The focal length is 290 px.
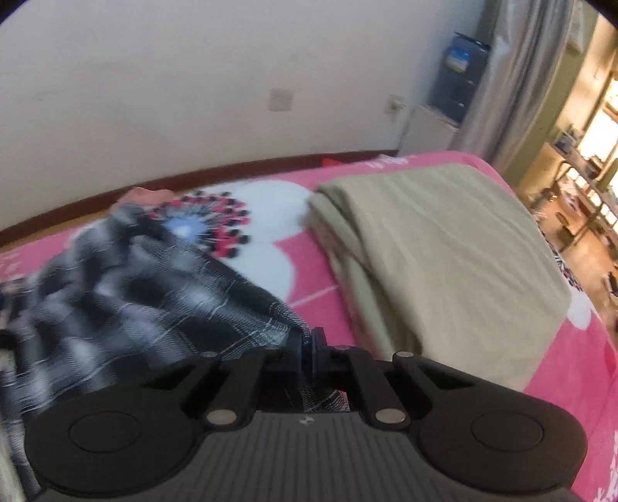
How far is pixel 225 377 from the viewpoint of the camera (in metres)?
0.08

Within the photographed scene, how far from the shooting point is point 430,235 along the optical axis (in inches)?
7.25

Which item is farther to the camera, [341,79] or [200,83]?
[341,79]

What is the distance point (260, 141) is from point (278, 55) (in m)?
0.32

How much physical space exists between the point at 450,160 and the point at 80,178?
1048mm

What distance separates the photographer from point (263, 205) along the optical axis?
242 millimetres

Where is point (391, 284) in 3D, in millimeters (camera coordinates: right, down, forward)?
(45, 10, 151)

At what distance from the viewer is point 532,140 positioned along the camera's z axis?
101.0cm

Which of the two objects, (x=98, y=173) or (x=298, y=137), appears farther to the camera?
(x=298, y=137)

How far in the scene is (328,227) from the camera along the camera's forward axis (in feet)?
0.63

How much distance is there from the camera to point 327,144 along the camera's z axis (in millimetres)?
1075

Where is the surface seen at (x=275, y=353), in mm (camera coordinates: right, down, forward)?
(-11, 30, 96)

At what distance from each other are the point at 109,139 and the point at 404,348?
0.97 meters

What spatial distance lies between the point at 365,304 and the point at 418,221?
74mm

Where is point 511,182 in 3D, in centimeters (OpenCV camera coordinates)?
(109.5, -45.4, 123.9)

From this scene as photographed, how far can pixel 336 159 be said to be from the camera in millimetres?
1128

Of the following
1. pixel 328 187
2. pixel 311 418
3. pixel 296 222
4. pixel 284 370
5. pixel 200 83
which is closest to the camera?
pixel 311 418

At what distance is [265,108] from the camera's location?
0.86m

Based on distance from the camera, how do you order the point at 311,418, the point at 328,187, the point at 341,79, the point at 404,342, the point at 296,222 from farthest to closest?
the point at 341,79 → the point at 296,222 → the point at 328,187 → the point at 404,342 → the point at 311,418

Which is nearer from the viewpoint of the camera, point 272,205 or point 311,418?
point 311,418

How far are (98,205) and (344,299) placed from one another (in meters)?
1.01

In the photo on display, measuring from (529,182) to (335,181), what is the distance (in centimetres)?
166.2

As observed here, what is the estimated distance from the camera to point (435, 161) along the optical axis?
35.4 cm
